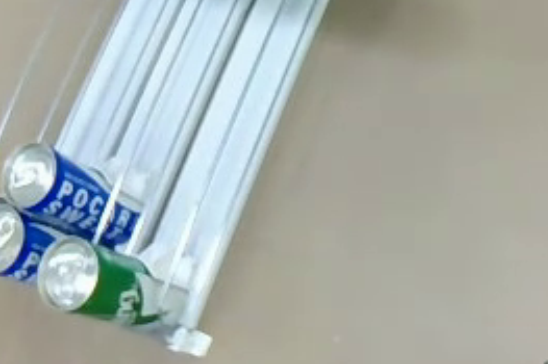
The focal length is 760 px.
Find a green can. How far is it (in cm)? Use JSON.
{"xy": [90, 281], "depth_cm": 48.2}
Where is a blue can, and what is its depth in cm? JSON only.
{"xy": [48, 188], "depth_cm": 51.9}
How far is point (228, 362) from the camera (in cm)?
58.7
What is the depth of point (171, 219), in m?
0.633
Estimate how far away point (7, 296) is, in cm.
66.8
